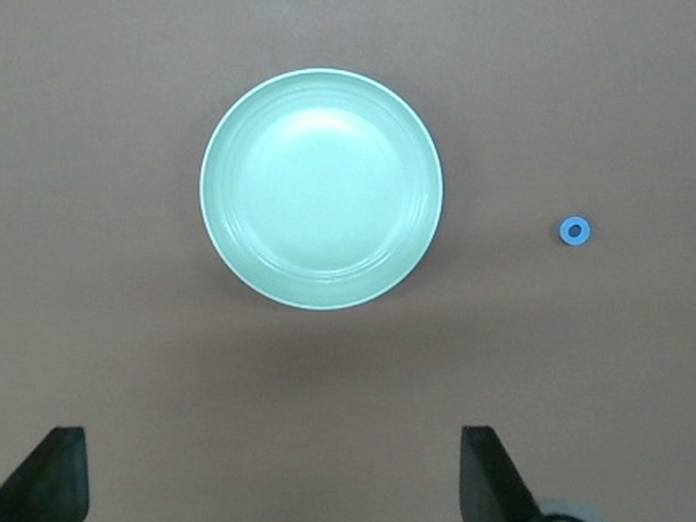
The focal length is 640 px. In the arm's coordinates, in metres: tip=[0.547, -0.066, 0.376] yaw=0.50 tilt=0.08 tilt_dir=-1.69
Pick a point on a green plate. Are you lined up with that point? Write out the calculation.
Green plate: at (322, 190)
Going straight down, the gripper lands at: (324, 206)
Offset right in the image: about -0.002 m
Offset up in the image: about 0.013 m
Image right, in the arm's axes = (cos(yaw), sin(yaw)) = (cos(0.50), sin(0.50)) = (0.878, 0.479)
Image up, in the arm's axes = (-sin(yaw), cos(yaw)) = (-0.479, 0.878)
Move = offset right * image right + offset up * image up = -0.002 * (0.878, 0.479) + 0.013 * (-0.479, 0.878) = (-0.008, 0.010) m
New position = tip + move = (0.547, -0.066) + (-0.008, 0.010) = (0.539, -0.056) m
Distance to move = sqrt((-0.008)^2 + 0.010^2) = 0.013 m
Lined up (within 0.02 m)? 0.013 < 0.02, so yes
